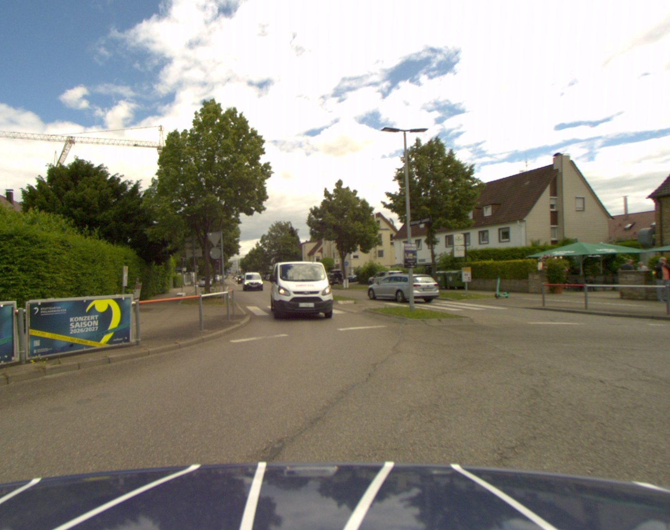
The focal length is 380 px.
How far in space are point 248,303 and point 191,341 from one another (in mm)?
12192

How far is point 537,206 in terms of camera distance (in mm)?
39792

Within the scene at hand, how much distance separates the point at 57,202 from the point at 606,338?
2180cm

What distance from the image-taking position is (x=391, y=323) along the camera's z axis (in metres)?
12.2

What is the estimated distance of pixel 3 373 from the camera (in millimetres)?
4773

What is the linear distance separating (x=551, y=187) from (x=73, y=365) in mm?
43497

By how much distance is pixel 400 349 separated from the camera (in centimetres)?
808

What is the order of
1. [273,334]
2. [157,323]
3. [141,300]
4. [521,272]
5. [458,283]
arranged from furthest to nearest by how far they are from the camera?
[458,283] > [521,272] > [141,300] > [157,323] > [273,334]

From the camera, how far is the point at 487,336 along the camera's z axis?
10.2m

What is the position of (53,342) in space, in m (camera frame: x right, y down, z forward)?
(-4.68, 1.28, 5.43)

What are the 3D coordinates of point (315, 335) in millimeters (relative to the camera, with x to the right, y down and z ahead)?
(-586, 1830, 9862)

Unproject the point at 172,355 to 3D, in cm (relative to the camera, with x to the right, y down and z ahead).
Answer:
(-326, 180, 699)

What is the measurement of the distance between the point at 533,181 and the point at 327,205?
67.8 ft

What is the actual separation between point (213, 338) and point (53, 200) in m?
14.6

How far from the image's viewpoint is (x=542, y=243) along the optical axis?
40.0 m

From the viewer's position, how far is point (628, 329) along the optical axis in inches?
478

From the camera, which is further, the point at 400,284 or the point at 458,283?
the point at 458,283

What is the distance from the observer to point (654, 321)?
13.7 m

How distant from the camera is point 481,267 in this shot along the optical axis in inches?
1137

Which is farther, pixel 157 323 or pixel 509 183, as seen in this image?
pixel 509 183

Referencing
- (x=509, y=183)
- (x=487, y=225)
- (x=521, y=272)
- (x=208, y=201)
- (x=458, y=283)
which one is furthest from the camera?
(x=509, y=183)

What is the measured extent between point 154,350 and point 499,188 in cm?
4614

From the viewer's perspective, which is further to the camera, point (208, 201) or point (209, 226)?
point (209, 226)
